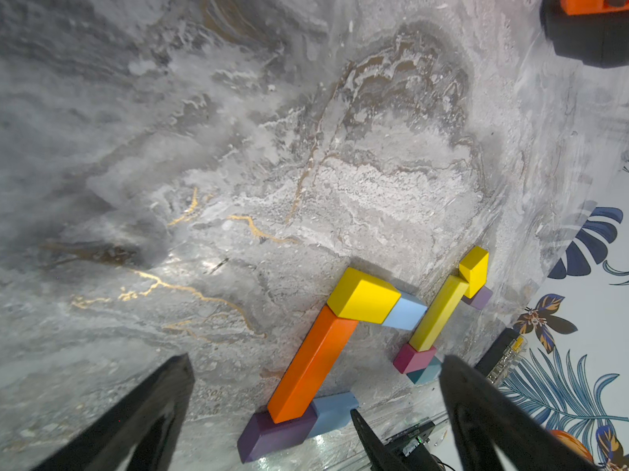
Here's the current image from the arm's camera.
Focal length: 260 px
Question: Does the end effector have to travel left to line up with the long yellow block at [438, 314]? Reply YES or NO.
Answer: NO

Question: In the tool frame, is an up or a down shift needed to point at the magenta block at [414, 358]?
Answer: down

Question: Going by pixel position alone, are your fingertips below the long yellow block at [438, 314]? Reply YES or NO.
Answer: YES

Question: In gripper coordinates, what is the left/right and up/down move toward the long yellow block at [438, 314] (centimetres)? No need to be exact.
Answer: right 13 centimetres and down 13 centimetres

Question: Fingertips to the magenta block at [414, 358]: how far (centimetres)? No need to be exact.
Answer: 25 centimetres

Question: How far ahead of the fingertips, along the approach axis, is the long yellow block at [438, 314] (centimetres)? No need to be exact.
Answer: 15 centimetres

